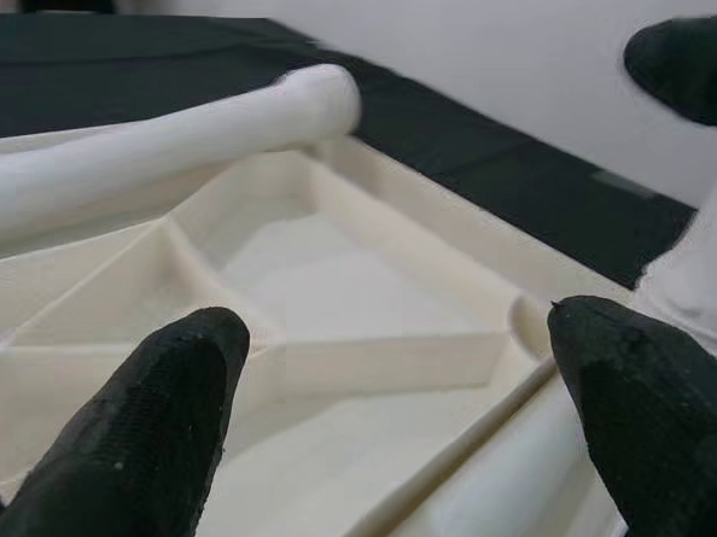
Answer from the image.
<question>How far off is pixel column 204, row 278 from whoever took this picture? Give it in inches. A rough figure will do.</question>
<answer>10</answer>
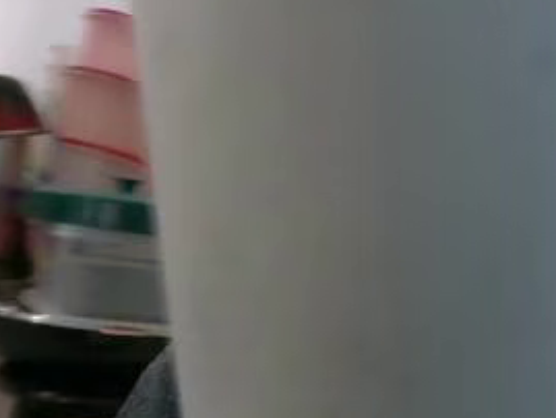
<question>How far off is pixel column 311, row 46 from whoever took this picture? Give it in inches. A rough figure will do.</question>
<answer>2</answer>
